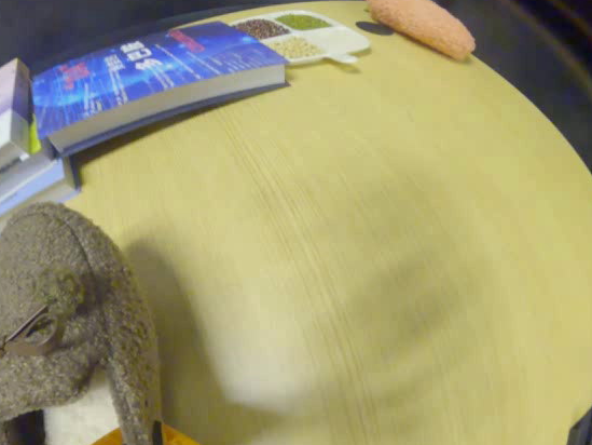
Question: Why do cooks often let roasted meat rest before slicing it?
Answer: Resting helps the meat hold on to its juices when it is cut.

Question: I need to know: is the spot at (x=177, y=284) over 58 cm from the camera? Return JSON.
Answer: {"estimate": false}

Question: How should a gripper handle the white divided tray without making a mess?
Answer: Keep it level and move it slowly so the small grains or beads in it don't spill.

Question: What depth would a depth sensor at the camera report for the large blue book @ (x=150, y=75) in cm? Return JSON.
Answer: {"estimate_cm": 33.1}

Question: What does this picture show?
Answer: It shows a pale wood-coloured table with a thick blue book, other books, a white divided tray of small grains or beads, a fuzzy orange-pink object, and a grey-brown textured object in the near left corner.

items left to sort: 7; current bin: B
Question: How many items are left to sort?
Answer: There are 7 items left to sort.

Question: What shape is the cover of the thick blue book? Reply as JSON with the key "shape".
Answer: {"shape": "rectangle"}

